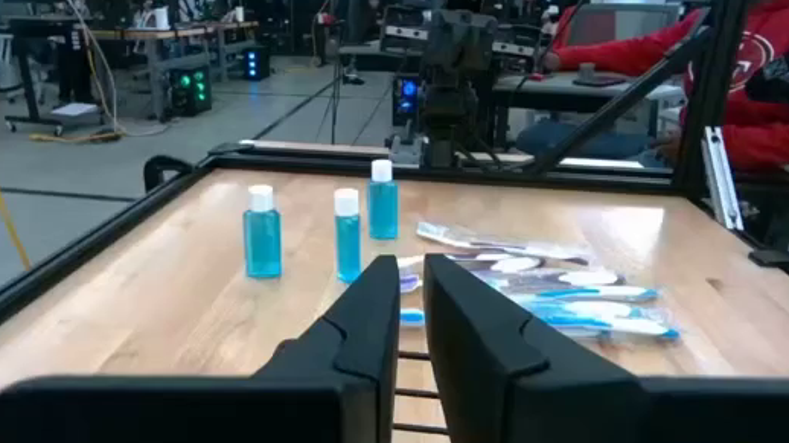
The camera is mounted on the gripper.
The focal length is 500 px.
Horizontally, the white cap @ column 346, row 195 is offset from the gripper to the left.
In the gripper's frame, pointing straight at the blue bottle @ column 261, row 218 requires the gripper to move down.
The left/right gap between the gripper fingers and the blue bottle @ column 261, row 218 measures 4 inches left.
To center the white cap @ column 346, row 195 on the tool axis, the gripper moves 1 inch left and 4 inches down.
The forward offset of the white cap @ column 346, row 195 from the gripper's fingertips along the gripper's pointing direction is 13 inches.
